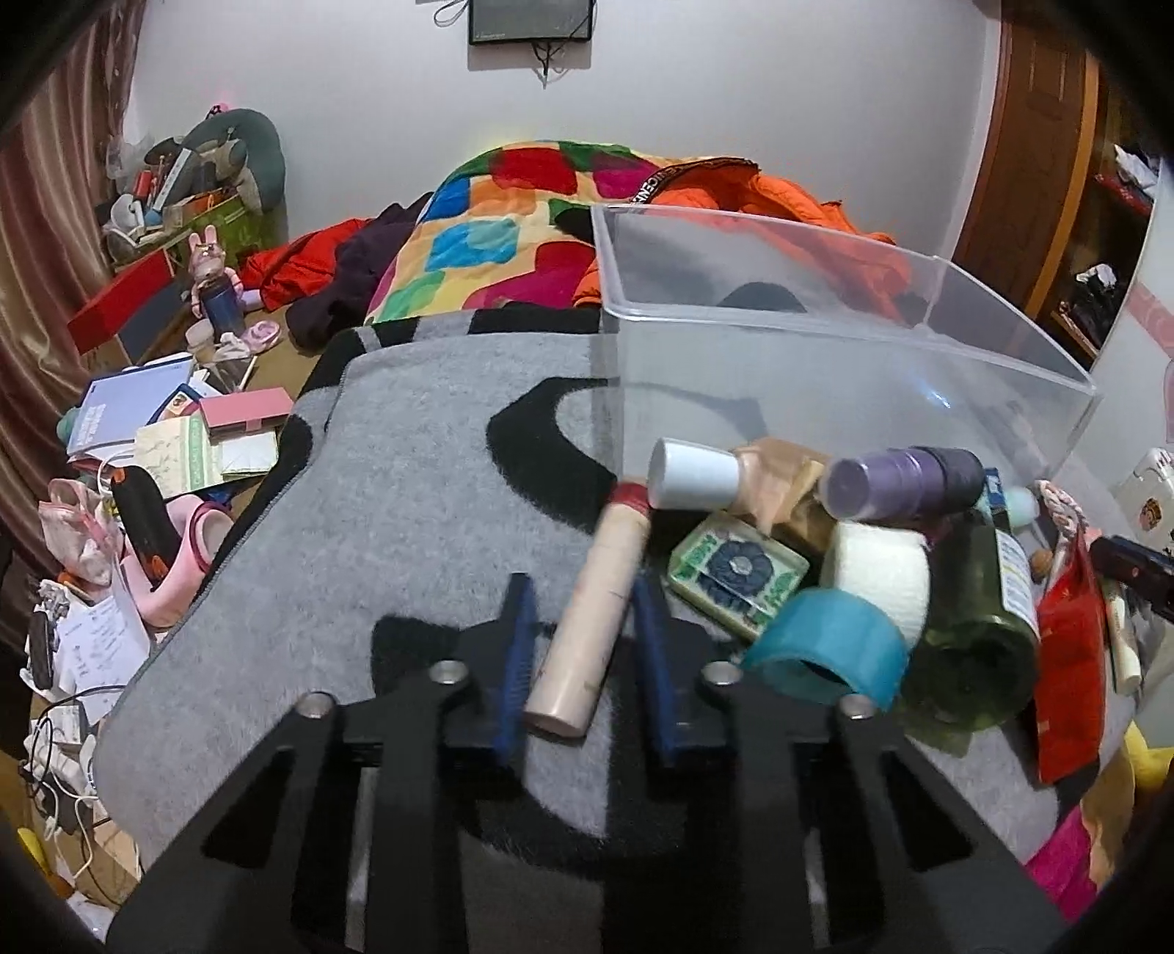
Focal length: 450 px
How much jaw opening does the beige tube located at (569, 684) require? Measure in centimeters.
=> around 1.4 cm
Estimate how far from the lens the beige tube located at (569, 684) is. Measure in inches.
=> around 3.7 in
